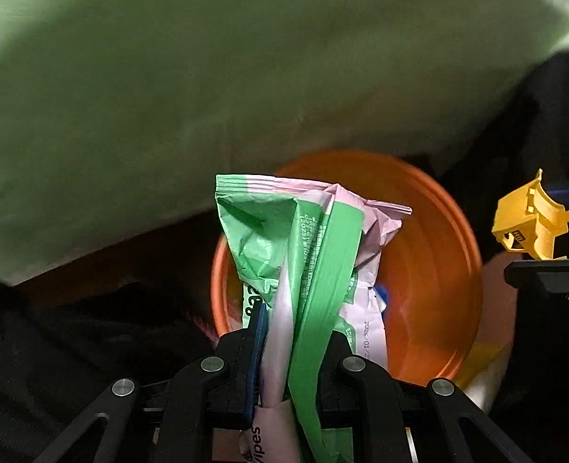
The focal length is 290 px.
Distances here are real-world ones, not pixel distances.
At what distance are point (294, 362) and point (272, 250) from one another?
0.04 metres

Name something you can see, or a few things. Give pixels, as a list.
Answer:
- person (24, 358)
- orange bin (424, 264)

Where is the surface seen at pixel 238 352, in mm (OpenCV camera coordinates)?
(-14, 37, 83)

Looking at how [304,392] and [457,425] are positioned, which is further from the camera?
[304,392]

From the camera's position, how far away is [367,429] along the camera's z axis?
51mm

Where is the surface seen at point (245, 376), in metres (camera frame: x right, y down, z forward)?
(-0.011, 0.040, 0.073)

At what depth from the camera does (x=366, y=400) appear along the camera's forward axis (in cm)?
5.9

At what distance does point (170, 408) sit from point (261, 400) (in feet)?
0.09

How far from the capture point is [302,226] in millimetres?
92

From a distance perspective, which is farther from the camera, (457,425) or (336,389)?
(336,389)

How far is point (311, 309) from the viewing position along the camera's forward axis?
0.08 metres

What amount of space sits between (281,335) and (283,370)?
0.40 inches

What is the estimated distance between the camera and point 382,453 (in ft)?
0.14

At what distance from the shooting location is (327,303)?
0.08m

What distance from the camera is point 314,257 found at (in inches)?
3.49

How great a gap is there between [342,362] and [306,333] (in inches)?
0.52

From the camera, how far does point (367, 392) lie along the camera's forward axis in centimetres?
6.2
